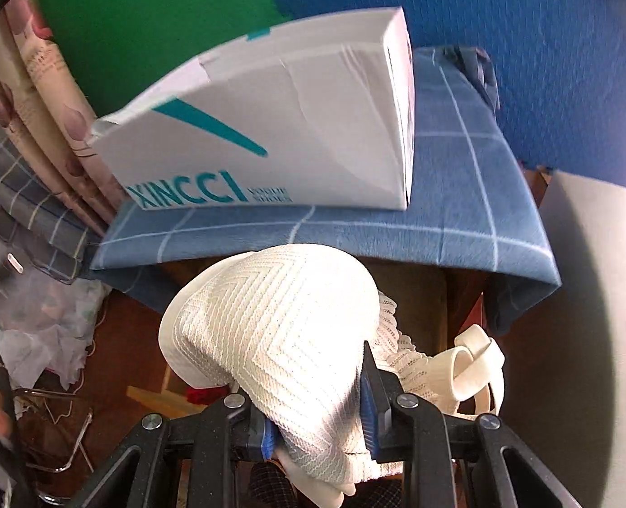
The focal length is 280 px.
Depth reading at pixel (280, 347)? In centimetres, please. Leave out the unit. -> 8.6
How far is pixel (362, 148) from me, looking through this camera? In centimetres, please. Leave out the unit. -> 15.1
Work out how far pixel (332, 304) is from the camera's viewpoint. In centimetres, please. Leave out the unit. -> 10.3
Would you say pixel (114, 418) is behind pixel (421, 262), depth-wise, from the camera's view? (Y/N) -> Y.
